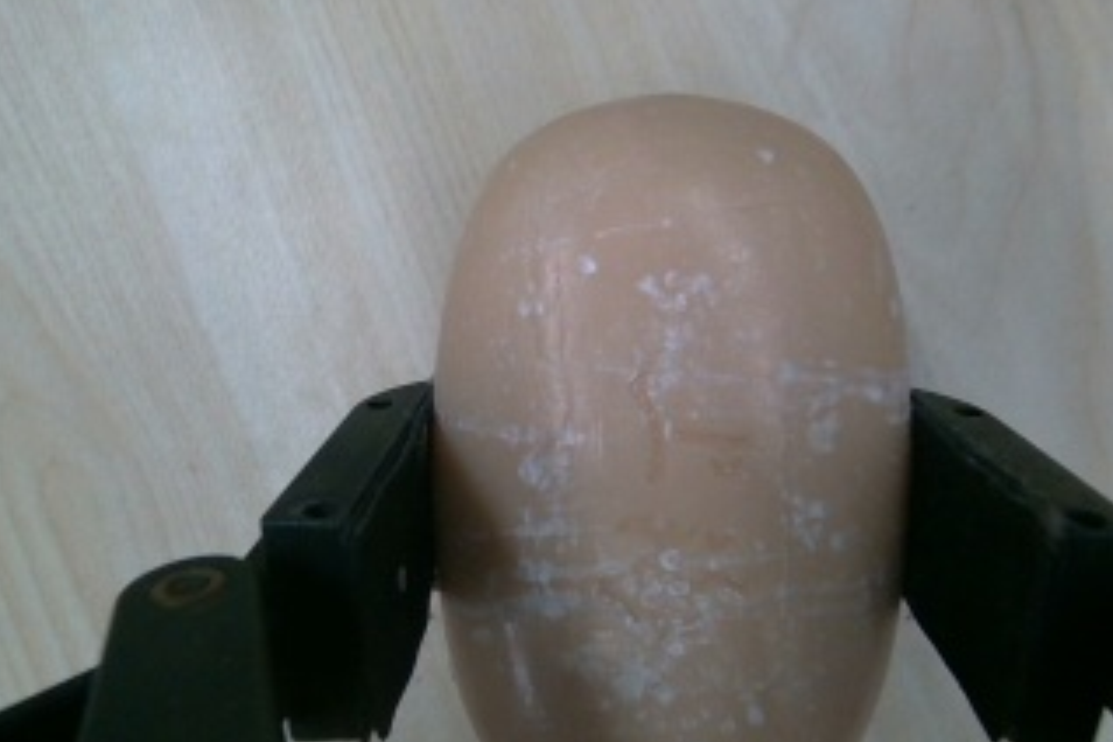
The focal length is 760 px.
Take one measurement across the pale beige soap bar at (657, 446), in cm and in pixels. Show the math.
Real size ≈ 4.8 cm
Edge pixels: (435, 446), (904, 446)
Apparent size = 904 - 435 = 469 px
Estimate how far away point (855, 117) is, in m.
0.133
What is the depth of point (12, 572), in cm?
13.9
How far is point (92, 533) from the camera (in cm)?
13.8
